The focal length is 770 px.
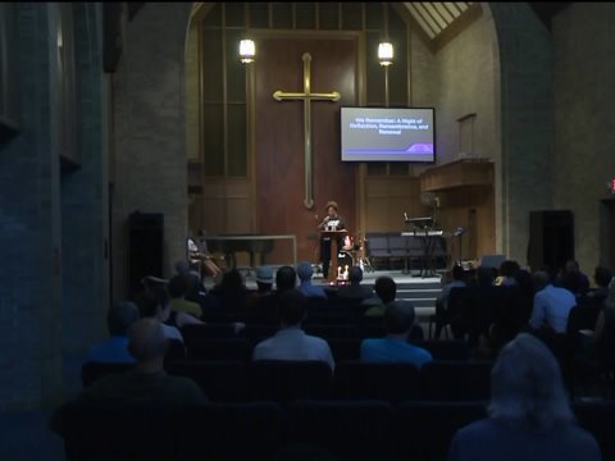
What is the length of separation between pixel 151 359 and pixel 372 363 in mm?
1086

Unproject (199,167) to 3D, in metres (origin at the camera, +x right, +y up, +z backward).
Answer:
(-2.30, 1.35, -16.47)

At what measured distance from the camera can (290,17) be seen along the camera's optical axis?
1808 cm

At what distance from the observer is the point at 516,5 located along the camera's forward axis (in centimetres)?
1403

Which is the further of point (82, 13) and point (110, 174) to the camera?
point (110, 174)

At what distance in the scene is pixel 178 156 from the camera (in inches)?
535

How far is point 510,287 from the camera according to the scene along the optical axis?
7248 millimetres

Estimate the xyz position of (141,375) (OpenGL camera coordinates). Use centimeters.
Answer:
(-64, -56, -301)

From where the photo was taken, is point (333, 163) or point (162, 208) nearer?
point (162, 208)

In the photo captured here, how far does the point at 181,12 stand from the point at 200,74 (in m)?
3.91

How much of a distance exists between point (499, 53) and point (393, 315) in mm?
11109

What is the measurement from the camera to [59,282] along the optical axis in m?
7.11

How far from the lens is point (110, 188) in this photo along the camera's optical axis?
13.1 m

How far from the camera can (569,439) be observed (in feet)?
6.63

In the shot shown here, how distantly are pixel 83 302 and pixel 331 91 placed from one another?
978 centimetres

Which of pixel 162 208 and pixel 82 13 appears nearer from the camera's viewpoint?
pixel 82 13

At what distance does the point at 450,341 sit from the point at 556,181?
10.5m

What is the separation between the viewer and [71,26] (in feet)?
31.8

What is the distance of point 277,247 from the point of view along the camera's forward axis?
17509 millimetres

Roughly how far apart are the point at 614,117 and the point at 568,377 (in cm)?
828

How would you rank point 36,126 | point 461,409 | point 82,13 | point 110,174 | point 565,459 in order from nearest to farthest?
1. point 565,459
2. point 461,409
3. point 36,126
4. point 82,13
5. point 110,174

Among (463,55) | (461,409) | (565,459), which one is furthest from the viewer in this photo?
(463,55)

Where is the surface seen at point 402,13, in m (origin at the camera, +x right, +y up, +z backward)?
(2.26, 5.13, -18.21)
